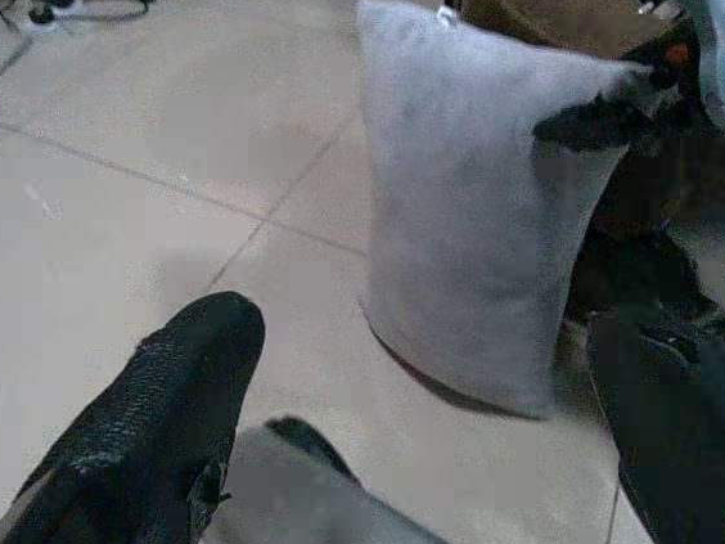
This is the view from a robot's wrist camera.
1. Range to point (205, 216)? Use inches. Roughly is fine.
about 33in
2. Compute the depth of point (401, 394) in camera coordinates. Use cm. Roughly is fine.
about 64cm
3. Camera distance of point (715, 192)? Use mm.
about 436mm
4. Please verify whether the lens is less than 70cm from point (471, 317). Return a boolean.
true
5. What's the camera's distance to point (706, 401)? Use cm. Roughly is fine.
about 7cm
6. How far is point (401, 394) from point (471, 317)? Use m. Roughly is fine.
about 0.17m
